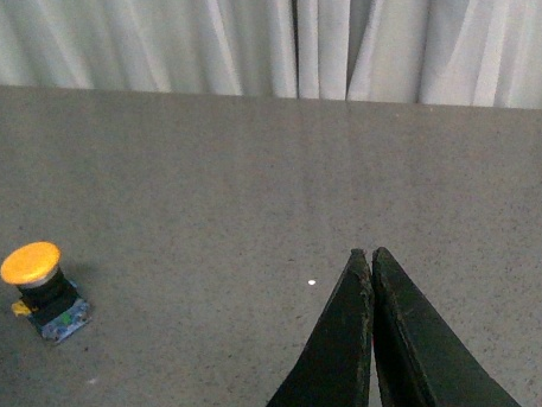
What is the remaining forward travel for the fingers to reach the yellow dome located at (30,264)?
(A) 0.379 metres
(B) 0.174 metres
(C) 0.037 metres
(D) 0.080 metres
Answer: B
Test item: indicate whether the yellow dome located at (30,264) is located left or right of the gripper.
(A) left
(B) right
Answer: A
